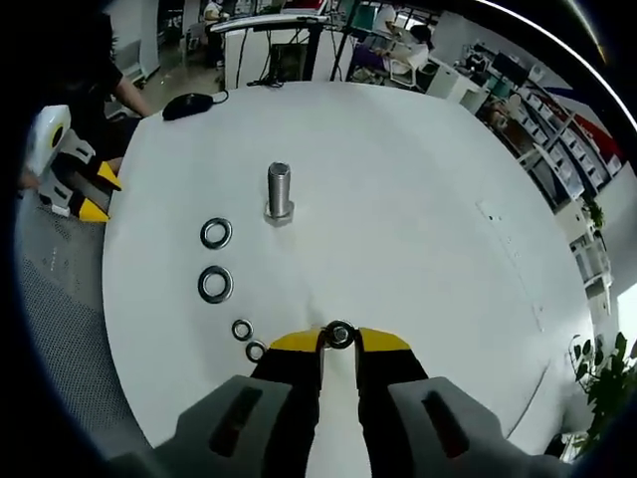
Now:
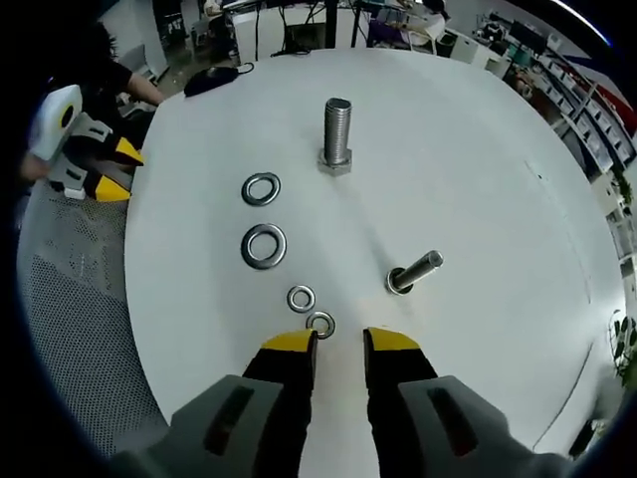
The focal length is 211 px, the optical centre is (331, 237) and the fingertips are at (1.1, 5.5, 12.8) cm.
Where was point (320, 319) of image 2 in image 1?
[256, 346]
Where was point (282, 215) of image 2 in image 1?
[231, 260]
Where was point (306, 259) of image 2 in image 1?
[248, 298]
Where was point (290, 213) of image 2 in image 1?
[238, 258]
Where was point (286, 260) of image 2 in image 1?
[232, 297]
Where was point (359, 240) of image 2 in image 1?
[293, 286]
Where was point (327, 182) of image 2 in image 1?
[271, 232]
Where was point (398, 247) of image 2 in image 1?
[329, 291]
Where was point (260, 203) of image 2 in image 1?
[214, 246]
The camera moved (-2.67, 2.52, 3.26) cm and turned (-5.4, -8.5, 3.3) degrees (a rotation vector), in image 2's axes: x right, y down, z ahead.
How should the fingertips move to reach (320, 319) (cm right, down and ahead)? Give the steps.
In image 1: (256, 346)
Lens distortion: too large to triangulate
Estimated depth ≈ 13.4 cm
Right of the camera ≈ -0.7 cm
Down from the camera ≈ 5.5 cm
Offset = (right, down, depth) - fingertips = (-0.7, 5.5, 13.4) - (1.1, 5.5, 12.8) = (-1.8, 0.0, 0.6) cm
Is that point where the fingertips would close? maybe
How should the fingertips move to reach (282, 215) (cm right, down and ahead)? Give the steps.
In image 1: (231, 260)
Lens distortion: too large to triangulate
Estimated depth ≈ 16.4 cm
Right of the camera = (x - centre x) · depth / focal length = (282 - 331) · 16.4 / 211 = -3.8 cm
Down from the camera = (y - centre y) · depth / focal length = (215 - 237) · 16.4 / 211 = -1.7 cm
Offset = (right, down, depth) - fingertips = (-3.8, -1.7, 16.4) - (1.1, 5.5, 12.8) = (-4.9, -7.2, 3.6) cm
Is that point where the fingertips would close? no
